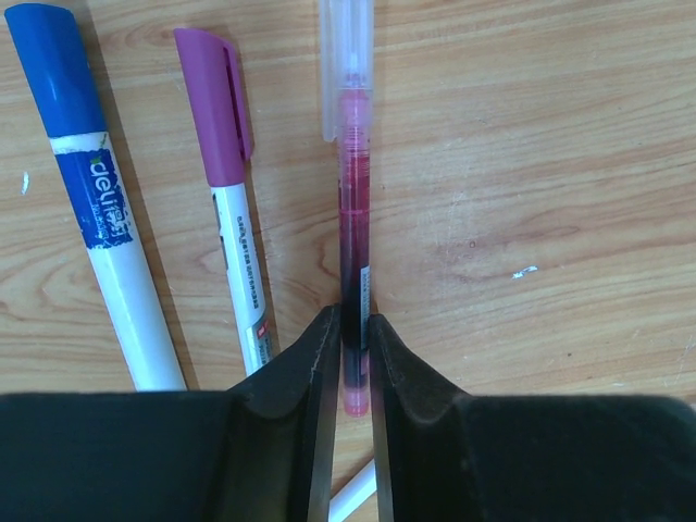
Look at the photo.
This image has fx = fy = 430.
[request] What's the overall length of the purple cap seen at (209, 57)?
[reply] 4.1 cm.
[request] Jaw opening for the purple cap seen at (209, 57)?
[reply] 1.5 cm.
[request] i need the depth for the pen seen at (45, 32)
[reply] 10.5 cm.
